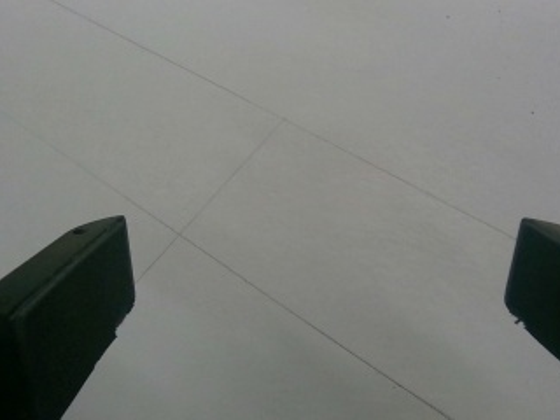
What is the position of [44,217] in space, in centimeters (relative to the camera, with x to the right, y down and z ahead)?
(-12.3, 0.4, 19.9)

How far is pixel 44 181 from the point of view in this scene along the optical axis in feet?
0.687

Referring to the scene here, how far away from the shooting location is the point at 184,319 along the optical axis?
0.567 feet

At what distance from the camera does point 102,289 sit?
7.6 centimetres

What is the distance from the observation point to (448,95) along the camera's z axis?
0.235 meters

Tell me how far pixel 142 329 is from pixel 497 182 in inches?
7.69

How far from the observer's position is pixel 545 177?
0.673 feet

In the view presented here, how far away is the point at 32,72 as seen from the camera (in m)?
0.250

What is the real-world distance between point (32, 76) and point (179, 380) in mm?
219

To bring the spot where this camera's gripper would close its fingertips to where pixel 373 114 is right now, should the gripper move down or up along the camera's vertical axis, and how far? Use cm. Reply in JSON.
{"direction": "up", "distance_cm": 6.4}

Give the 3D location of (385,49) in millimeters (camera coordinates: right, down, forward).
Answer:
(72, -108, 256)

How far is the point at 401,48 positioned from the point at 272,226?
0.159 meters

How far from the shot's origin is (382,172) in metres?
0.208

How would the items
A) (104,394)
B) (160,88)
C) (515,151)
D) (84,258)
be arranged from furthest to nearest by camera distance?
(160,88) > (515,151) > (104,394) > (84,258)

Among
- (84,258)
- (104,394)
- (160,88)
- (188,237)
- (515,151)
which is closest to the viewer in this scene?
(84,258)

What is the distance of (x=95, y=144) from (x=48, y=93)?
0.057m

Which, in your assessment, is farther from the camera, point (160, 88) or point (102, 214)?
point (160, 88)

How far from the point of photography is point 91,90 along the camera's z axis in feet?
0.794

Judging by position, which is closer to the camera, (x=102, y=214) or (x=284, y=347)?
(x=284, y=347)

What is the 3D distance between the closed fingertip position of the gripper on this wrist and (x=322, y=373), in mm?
80

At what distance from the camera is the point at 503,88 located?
23.7 centimetres

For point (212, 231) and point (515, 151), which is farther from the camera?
point (515, 151)

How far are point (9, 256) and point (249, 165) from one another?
12.9 centimetres

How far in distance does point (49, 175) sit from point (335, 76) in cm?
18.0

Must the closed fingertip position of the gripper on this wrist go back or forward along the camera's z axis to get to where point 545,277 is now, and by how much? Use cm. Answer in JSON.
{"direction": "back", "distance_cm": 2.8}

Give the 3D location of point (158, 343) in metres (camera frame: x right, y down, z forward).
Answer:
(-0.054, 0.059, 0.168)

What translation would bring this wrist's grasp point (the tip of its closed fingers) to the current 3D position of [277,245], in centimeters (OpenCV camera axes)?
(-1.1, 1.1, 7.7)
